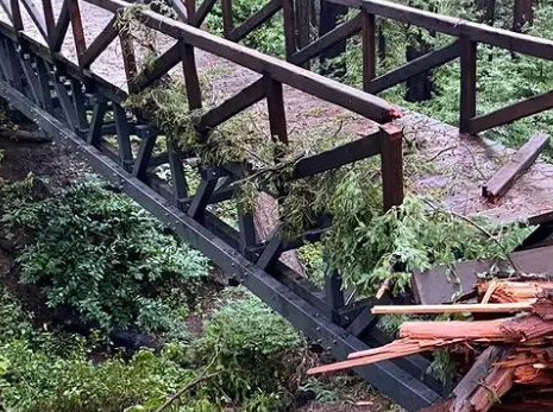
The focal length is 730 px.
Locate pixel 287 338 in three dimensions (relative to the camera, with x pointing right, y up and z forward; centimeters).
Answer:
(12, -133, 733)

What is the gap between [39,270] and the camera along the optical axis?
487 inches

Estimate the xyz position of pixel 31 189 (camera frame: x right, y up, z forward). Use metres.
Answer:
(-4.05, 0.26, 13.06)

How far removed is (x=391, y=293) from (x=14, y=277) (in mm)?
9474

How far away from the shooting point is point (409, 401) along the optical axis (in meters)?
4.41

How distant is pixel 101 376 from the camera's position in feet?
28.8

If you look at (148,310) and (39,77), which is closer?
(39,77)

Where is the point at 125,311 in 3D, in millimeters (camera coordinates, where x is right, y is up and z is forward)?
(-2412, -1738, 12352)

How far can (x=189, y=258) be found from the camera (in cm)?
1328

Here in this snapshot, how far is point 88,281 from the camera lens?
12366 millimetres

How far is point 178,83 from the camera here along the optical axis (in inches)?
259

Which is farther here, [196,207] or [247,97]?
[196,207]

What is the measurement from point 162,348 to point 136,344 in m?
0.69

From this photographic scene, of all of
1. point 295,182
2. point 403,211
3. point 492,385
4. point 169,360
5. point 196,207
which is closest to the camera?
point 492,385

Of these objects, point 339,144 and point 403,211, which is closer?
point 403,211

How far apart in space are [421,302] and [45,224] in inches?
394

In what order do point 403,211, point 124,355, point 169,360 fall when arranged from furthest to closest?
1. point 124,355
2. point 169,360
3. point 403,211

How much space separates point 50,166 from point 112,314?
9.69ft

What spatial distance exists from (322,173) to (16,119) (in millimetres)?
9688

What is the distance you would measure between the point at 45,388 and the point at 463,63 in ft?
21.8

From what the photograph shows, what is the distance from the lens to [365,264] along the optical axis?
4.60m

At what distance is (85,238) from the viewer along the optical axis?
1296 centimetres

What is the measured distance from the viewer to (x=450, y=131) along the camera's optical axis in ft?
20.8
